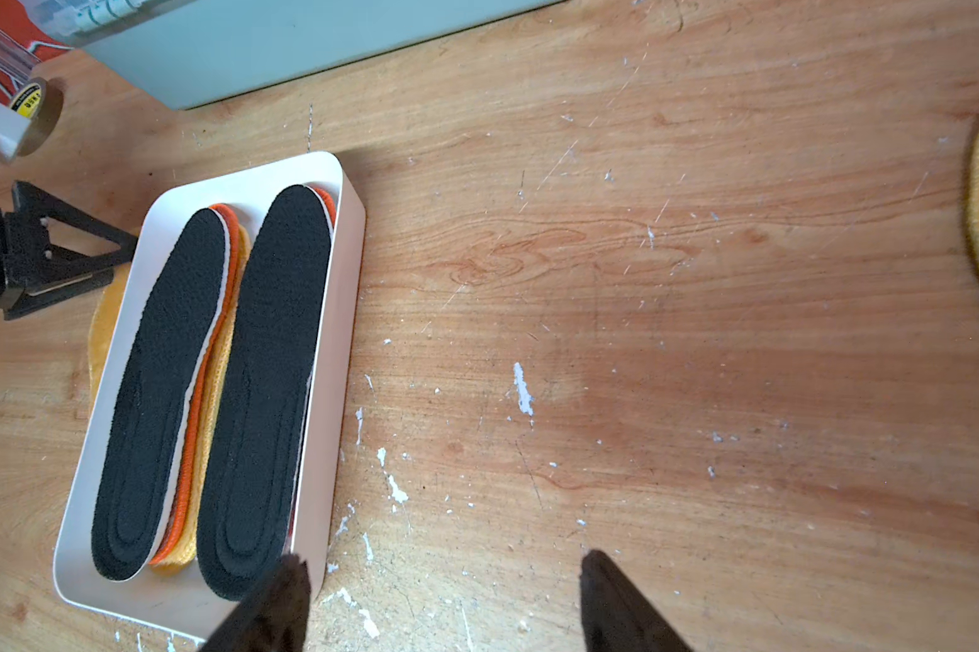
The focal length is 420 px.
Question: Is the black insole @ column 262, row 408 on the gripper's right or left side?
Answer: Left.

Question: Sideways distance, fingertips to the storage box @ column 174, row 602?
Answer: Left 16.1cm.

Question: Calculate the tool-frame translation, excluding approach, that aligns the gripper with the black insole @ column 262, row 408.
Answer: Left 11.1cm / down 6.7cm.

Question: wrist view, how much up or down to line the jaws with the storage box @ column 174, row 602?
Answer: Down 16.0cm.

